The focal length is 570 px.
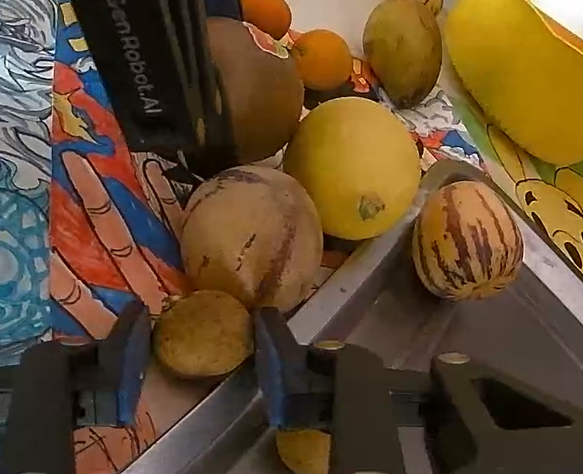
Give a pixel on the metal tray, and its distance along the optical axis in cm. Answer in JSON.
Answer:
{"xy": [543, 345], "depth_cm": 28.2}

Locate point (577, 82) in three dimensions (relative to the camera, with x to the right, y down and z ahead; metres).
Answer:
(0.201, -0.100, 0.353)

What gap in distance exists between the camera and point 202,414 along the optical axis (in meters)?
0.151

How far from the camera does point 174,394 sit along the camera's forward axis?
0.535ft

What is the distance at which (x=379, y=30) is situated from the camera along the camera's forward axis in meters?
0.344

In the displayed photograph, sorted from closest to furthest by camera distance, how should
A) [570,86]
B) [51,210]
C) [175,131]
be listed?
[175,131] < [51,210] < [570,86]

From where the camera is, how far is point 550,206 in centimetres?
42.8

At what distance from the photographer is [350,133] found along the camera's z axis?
21.2 cm

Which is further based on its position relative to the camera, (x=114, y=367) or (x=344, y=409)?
(x=114, y=367)

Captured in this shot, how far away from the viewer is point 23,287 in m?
0.152

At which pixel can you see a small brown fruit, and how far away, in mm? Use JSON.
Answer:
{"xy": [204, 334], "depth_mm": 157}

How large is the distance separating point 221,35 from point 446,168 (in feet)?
0.529

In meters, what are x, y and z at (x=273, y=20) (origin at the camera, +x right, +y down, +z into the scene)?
(-0.008, -0.113, 0.287)

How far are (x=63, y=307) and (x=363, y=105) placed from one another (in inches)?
5.39

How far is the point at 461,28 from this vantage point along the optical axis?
42.2cm

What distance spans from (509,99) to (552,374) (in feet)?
0.705

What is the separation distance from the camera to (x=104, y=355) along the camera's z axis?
0.348 ft

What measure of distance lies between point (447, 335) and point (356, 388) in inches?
6.75

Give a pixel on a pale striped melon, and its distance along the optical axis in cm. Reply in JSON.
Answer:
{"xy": [252, 236], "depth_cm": 17.1}

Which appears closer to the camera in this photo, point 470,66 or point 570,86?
point 570,86
